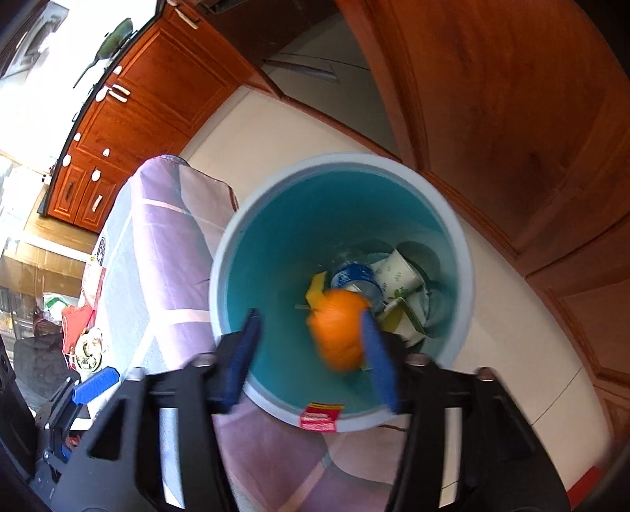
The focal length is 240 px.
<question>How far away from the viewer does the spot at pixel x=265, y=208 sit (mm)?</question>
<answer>Depth: 245 millimeters.</answer>
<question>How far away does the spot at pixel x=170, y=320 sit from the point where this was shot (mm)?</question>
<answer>Looks like 199 millimeters.</answer>
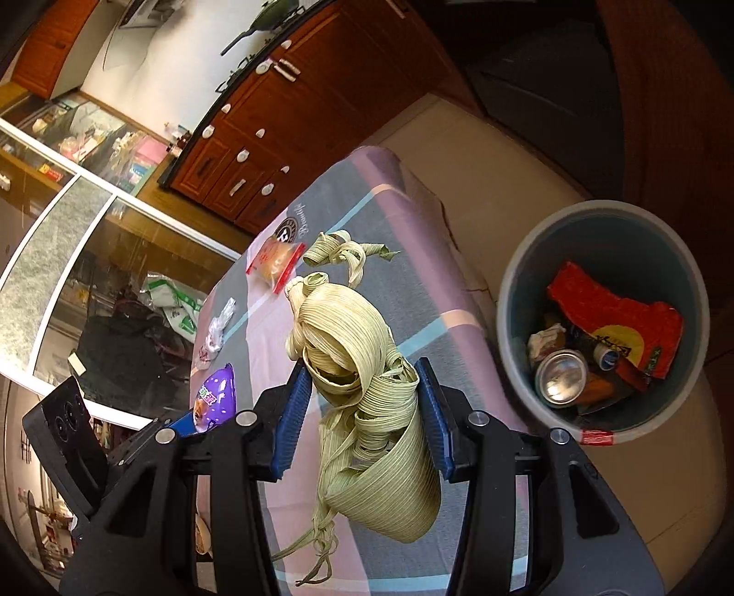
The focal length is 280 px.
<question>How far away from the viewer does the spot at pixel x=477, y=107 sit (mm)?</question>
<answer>Depth: 764 millimeters.</answer>
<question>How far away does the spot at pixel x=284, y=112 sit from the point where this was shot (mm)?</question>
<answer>Looks like 1064 millimeters.</answer>
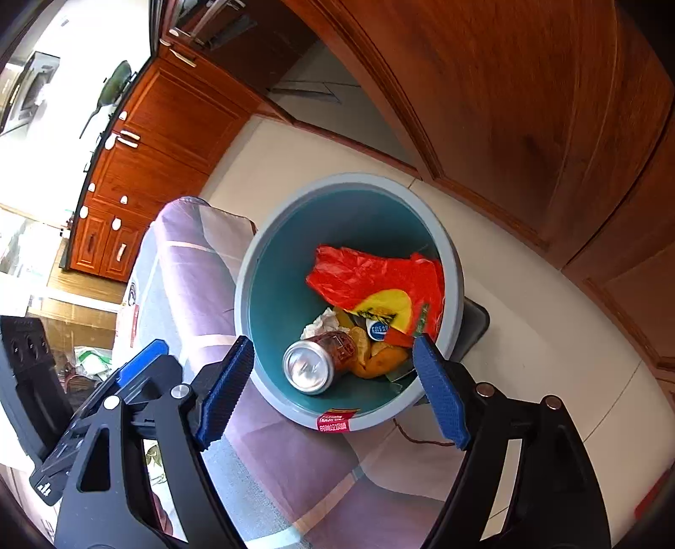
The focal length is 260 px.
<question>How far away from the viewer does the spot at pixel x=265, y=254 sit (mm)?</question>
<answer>Depth: 300 millimeters.</answer>
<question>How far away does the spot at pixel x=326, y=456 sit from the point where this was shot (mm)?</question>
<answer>Looks like 218 millimeters.</answer>
